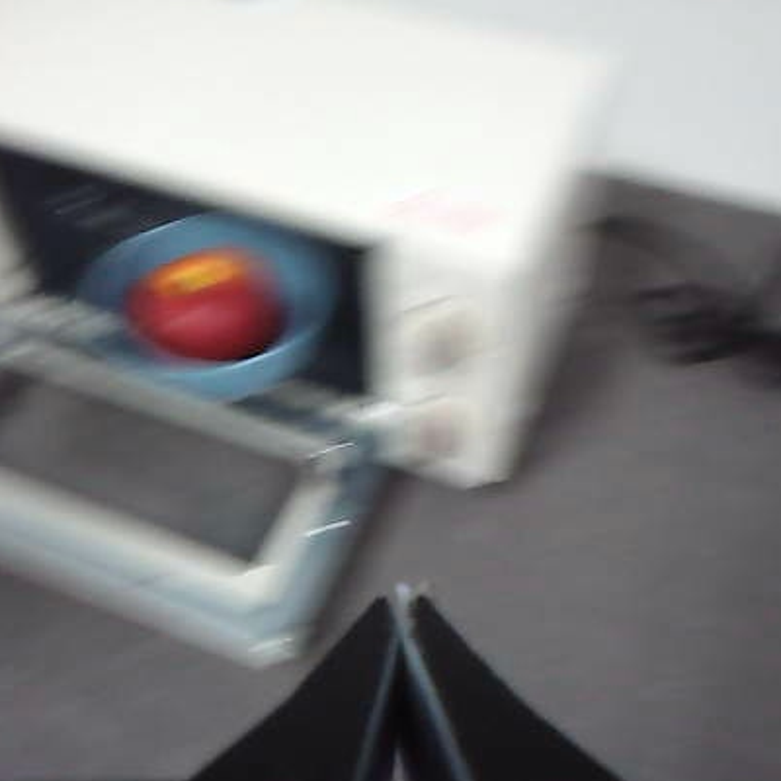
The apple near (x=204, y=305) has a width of 7.5 cm.
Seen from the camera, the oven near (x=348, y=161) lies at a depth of 43.9 cm.
